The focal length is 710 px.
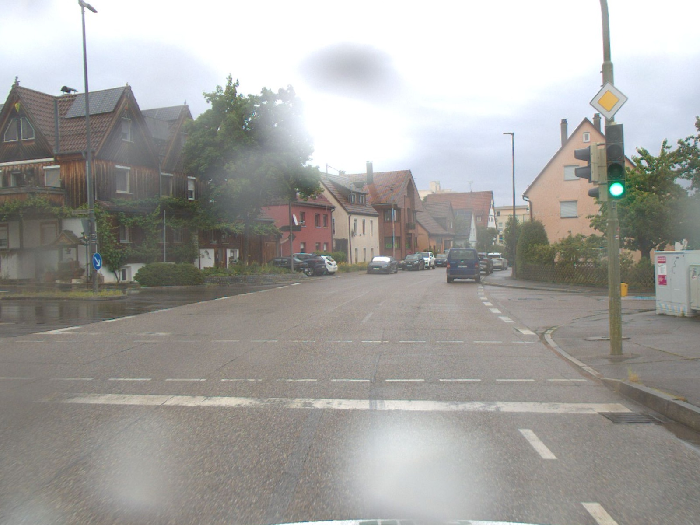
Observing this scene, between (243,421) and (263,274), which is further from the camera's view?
(263,274)

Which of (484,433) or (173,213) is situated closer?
(484,433)

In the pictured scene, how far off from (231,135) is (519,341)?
27.6m

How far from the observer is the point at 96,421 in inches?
266

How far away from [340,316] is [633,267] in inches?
761

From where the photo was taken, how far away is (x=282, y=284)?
37.9 metres

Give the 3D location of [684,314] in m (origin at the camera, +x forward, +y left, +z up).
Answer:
(16.73, -8.05, -1.19)

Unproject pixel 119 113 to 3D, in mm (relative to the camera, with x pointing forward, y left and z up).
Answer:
(37257, 11993, 7374)

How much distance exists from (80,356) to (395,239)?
62.0m

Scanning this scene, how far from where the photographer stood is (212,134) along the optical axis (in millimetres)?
38000

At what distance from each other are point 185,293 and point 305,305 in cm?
1296

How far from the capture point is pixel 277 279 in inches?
1533

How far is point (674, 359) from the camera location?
996 cm

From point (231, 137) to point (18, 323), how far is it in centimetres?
1356

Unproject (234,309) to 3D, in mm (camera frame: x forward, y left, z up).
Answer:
(21354, 3457, -1349)

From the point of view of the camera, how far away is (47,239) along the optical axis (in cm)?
3711

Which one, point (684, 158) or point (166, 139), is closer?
point (684, 158)

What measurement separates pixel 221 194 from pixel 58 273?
28.9 feet

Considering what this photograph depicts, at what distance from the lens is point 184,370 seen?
9.65 metres

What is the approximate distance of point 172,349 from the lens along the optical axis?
1215cm

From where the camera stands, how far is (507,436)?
6.22 meters

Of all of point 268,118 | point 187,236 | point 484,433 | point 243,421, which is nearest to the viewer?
point 484,433

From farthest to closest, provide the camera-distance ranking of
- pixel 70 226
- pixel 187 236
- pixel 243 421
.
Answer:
pixel 187 236 > pixel 70 226 > pixel 243 421
